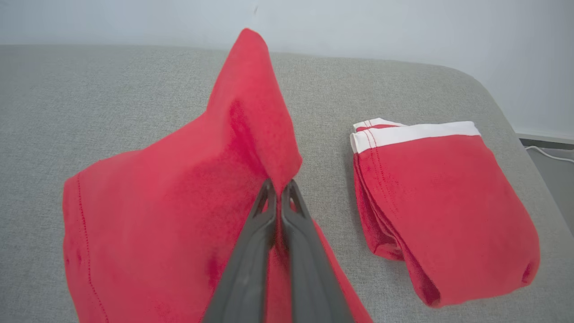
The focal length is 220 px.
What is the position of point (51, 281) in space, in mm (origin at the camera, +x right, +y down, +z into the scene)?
(-204, 105, 178)

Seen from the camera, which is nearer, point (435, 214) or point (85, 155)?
point (435, 214)

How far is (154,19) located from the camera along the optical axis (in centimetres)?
45.7

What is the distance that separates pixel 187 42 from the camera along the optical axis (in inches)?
19.65

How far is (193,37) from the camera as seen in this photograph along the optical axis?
0.491 metres

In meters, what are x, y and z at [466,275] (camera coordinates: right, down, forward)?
(0.132, 0.084, 0.155)

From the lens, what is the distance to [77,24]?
1.519ft

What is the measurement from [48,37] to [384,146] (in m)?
0.774

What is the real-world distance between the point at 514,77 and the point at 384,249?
68.2 cm

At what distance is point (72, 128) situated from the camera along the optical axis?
0.807 feet

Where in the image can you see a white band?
(419, 133)

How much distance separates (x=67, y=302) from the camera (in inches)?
6.82

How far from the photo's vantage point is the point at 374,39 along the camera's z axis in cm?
47.8

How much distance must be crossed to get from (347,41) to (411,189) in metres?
0.413

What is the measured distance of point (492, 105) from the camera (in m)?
0.357

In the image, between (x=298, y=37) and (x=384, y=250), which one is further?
(x=298, y=37)

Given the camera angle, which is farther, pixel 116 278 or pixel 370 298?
pixel 370 298

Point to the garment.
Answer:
(179,188)

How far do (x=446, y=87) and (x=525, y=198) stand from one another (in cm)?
20.0
